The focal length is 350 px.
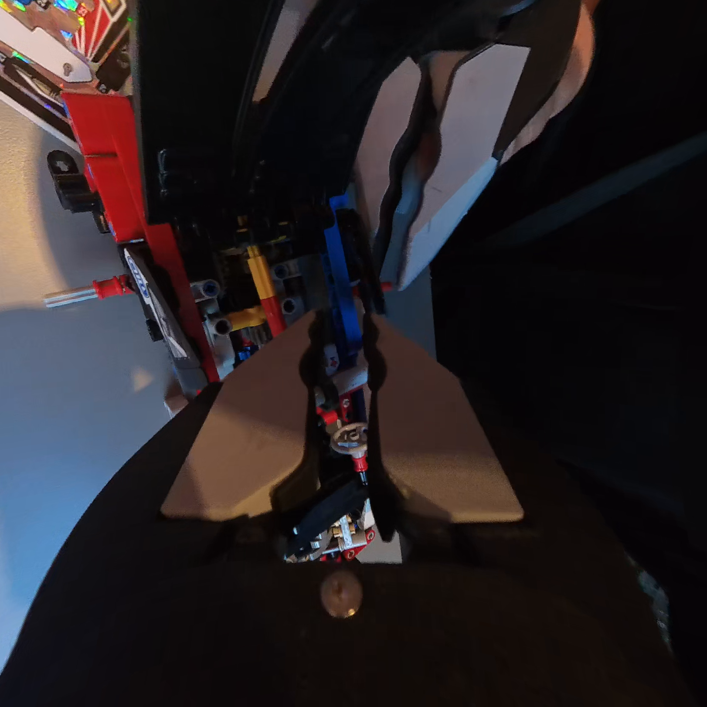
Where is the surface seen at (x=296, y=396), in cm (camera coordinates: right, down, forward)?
(-1.5, 1.1, 9.0)

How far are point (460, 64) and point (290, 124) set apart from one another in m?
0.099

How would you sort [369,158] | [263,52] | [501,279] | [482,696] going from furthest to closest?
[501,279] > [369,158] > [263,52] > [482,696]

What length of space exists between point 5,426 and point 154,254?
0.090m

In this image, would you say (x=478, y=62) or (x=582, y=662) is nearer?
(x=582, y=662)

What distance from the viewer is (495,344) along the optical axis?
27.0 cm

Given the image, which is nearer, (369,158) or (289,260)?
(289,260)

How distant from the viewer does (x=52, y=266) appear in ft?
0.423

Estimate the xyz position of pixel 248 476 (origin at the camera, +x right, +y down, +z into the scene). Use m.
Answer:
(-0.021, 0.024, 0.070)

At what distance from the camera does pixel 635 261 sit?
0.198 m

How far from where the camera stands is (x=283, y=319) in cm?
13.2

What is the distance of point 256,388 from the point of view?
9.2 cm

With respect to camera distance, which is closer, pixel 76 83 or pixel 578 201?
pixel 76 83

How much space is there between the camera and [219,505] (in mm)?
65

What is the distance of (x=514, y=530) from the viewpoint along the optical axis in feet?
0.207

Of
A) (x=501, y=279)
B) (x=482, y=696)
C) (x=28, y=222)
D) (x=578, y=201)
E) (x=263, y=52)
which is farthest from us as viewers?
(x=501, y=279)

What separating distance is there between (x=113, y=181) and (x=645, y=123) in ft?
0.818

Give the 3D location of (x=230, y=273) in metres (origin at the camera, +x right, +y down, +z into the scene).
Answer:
(-0.046, -0.030, 0.129)

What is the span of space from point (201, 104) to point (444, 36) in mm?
127

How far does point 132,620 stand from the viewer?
0.154 ft

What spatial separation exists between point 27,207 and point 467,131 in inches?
6.64

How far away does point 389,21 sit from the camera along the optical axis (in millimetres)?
66

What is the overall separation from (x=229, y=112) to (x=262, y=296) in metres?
0.059
